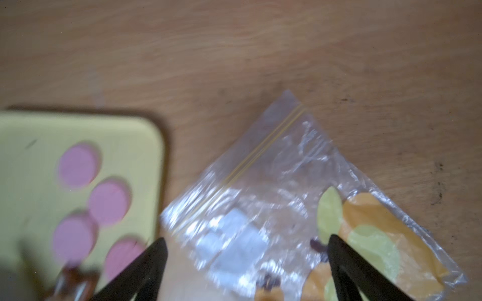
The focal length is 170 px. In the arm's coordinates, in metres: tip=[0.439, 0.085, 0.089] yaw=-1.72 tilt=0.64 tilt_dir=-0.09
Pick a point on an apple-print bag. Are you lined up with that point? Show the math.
Apple-print bag: pixel (282, 193)
Spot straight below the gripper: (247, 217)
Gap right in the image ≈ 0.034 m
Gap up in the image ≈ 0.021 m
Image right, in the arm's axes = (cos(yaw), sin(yaw)) = (cos(-1.72), sin(-1.72)) = (-0.149, -0.989)
Image up, in the arm's axes = (-sin(yaw), cos(yaw)) = (0.989, -0.149)
Move = gap right * image right + gap up * image up = 0.034 * (-0.149, -0.989) + 0.021 * (0.989, -0.149) = (0.016, -0.037) m
New position = tip + move = (0.439, 0.085) + (0.016, -0.037) = (0.455, 0.048) m
Distance to move = sqrt(0.016^2 + (-0.037)^2) = 0.040 m
Lined up (within 0.02 m)? 0.040 >= 0.02, so no
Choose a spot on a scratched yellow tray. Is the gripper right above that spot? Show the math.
Scratched yellow tray: pixel (134, 136)
Spot straight below the gripper: (247, 217)
Gap right in the image ≈ -0.124 m
Gap up in the image ≈ 0.077 m
Image right, in the arm's axes = (cos(yaw), sin(yaw)) = (cos(-1.72), sin(-1.72)) = (-0.149, -0.989)
Image up, in the arm's axes = (-sin(yaw), cos(yaw)) = (0.989, -0.149)
Move = gap right * image right + gap up * image up = -0.124 * (-0.149, -0.989) + 0.077 * (0.989, -0.149) = (0.095, 0.111) m
New position = tip + move = (0.439, 0.085) + (0.095, 0.111) = (0.534, 0.196) m
Distance to move = sqrt(0.095^2 + 0.111^2) = 0.146 m
Lined up (within 0.02 m)? 0.146 >= 0.02, so no
